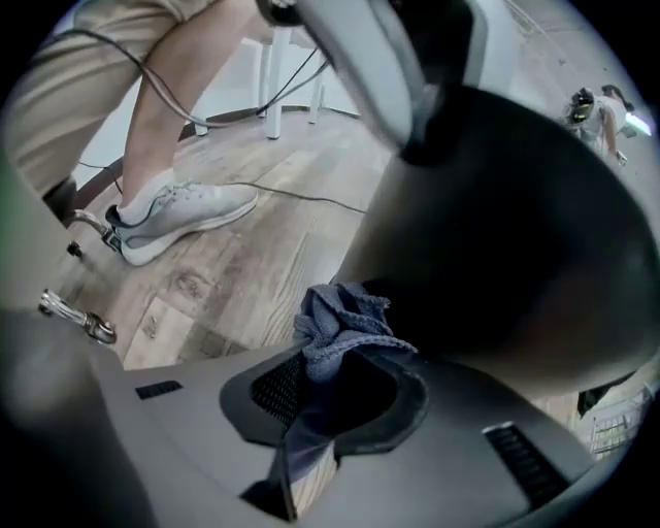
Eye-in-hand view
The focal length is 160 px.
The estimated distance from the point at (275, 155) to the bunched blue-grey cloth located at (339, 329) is 68.4 centimeters.
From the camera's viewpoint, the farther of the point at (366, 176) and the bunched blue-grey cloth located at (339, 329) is the point at (366, 176).
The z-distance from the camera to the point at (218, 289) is 21.5 centimeters.
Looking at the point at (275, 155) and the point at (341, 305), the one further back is the point at (275, 155).
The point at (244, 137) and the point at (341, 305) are 100.1 centimeters apart.
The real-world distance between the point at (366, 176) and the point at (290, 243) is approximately 45.8 centimeters.
